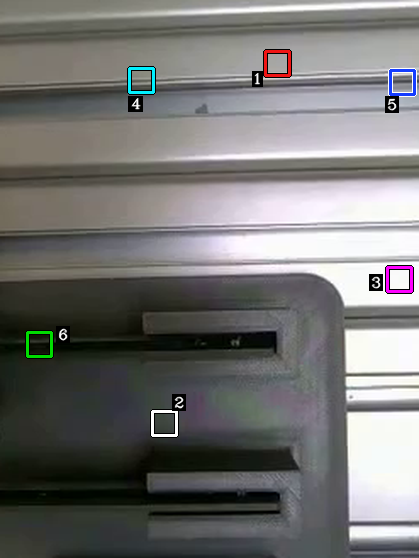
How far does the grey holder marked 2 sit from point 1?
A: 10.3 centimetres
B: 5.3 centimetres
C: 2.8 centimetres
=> A
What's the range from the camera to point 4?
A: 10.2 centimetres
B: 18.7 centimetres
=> B
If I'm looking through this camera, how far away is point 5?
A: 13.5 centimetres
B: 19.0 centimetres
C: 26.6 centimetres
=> B
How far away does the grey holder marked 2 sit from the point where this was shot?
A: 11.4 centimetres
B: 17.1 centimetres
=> B
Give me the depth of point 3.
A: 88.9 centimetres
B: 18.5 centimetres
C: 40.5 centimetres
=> B
